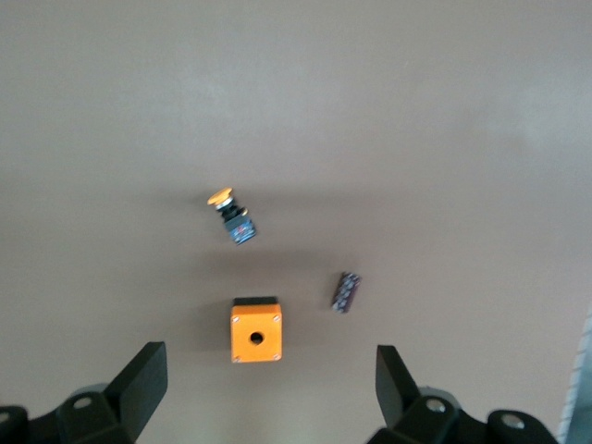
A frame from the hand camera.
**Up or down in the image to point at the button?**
Aiming the end effector at the button requires, in the camera image, a move up.

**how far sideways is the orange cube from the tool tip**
The lateral shift required before the jaws line up with the orange cube is 49 millimetres to the left.

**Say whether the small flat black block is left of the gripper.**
no

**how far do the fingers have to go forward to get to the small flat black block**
For the fingertips to be even with the small flat black block, the arm must advance 403 millimetres.

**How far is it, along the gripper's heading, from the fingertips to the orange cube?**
Depth-wise, along the approach, the orange cube lies in front of the fingers by 365 millimetres.

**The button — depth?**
The camera sees the button at a depth of 524 millimetres.

